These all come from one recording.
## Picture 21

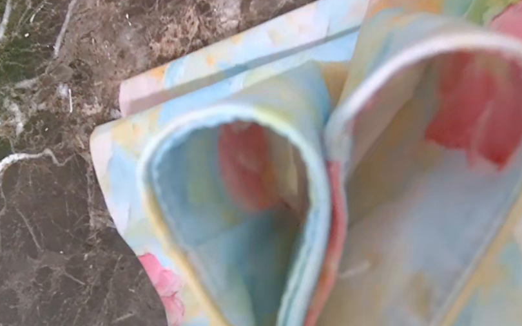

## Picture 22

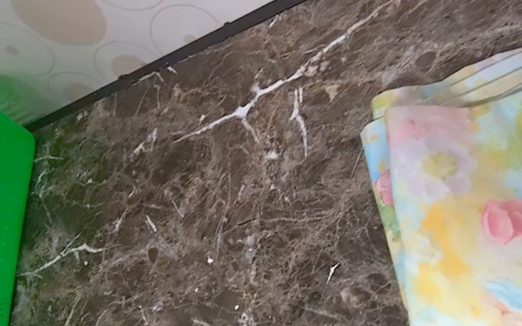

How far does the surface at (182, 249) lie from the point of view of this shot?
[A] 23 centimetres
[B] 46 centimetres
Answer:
B
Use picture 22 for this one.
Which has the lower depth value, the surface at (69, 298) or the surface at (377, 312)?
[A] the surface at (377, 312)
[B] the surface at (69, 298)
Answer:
A
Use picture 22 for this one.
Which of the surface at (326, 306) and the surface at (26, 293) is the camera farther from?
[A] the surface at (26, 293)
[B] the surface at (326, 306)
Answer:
A
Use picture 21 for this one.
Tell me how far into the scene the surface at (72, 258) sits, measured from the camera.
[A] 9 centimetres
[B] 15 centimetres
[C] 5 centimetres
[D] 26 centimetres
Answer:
D
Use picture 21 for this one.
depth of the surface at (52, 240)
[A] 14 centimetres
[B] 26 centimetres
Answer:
B
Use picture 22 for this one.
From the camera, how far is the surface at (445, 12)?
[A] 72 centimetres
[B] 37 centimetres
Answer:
B
